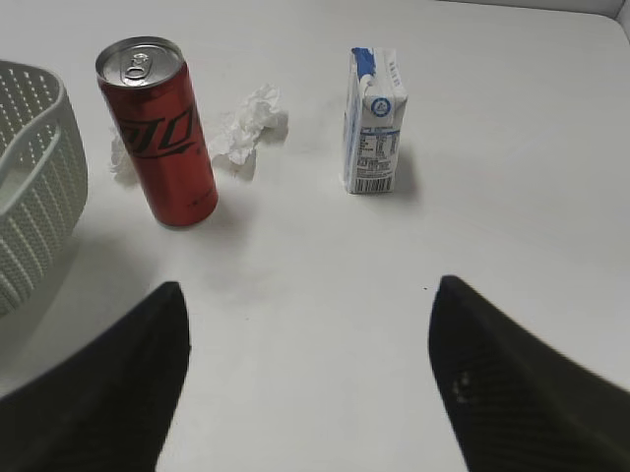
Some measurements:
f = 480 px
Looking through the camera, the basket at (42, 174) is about 27.8 centimeters away.
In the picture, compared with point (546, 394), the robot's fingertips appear higher.
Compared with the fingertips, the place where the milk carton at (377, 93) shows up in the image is higher.
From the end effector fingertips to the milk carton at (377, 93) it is 25.3 centimeters.
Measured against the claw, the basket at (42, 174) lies left.
